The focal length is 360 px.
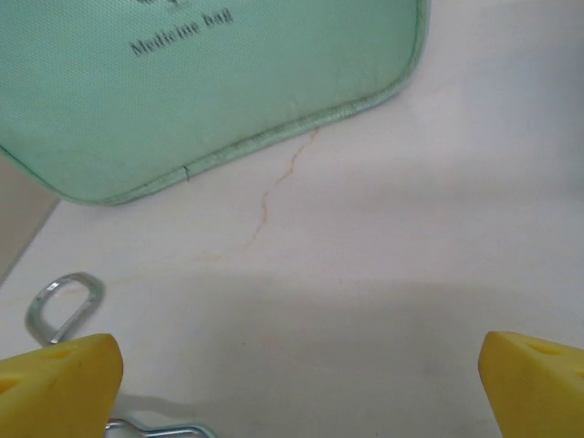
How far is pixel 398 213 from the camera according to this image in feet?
0.60

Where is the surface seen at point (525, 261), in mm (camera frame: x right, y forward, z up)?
(99, 151, -18)

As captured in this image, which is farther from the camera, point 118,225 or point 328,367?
point 118,225

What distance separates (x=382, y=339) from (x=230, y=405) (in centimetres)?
7.0

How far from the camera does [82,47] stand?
0.18m

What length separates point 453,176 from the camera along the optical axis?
188 millimetres

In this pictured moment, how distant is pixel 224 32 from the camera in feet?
0.60

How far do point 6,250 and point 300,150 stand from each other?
22.7 cm

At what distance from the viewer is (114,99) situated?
19.6cm

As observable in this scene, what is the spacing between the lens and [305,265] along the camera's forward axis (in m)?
0.18

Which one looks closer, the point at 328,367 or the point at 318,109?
the point at 328,367

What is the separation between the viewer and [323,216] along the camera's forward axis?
196 millimetres

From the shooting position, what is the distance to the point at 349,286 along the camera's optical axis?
0.17m

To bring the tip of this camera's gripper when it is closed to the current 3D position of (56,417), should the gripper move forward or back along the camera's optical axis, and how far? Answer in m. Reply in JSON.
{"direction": "back", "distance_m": 0.022}

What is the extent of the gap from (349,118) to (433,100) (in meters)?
0.05

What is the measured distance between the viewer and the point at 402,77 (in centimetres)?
22.3

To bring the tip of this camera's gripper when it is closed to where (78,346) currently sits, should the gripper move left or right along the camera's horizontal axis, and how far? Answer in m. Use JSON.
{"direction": "left", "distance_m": 0.052}

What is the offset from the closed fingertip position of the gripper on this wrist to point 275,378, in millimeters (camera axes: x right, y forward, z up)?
(-9, 58, -33)

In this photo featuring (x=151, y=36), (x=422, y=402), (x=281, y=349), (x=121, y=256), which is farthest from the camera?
(x=121, y=256)

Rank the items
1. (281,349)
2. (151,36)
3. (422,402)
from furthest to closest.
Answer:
1. (151,36)
2. (281,349)
3. (422,402)

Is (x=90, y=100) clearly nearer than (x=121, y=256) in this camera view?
Yes

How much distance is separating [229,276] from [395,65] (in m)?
0.16

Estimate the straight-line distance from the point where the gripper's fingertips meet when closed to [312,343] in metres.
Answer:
0.07

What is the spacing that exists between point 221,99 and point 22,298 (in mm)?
177

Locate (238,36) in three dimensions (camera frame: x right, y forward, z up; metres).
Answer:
(-0.028, 0.185, 0.095)

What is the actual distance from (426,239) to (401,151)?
62 millimetres

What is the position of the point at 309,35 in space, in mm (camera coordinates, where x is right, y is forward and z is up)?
(9, 190, 97)
